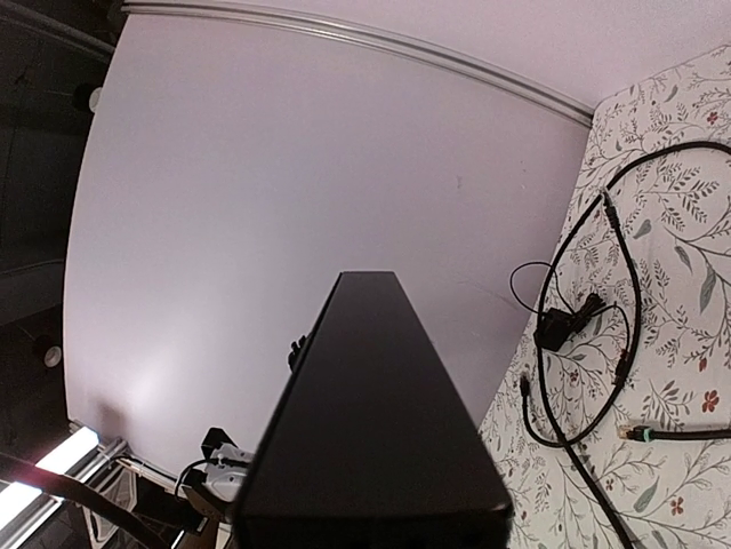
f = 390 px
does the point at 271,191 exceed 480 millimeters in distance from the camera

yes

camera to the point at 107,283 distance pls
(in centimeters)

~70.3 centimeters

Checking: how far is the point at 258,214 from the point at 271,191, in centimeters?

~4.5 centimeters

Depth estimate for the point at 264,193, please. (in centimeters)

~64.6 centimeters

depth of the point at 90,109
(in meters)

~1.618 meters

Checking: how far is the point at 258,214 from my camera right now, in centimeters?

~65.3 centimeters

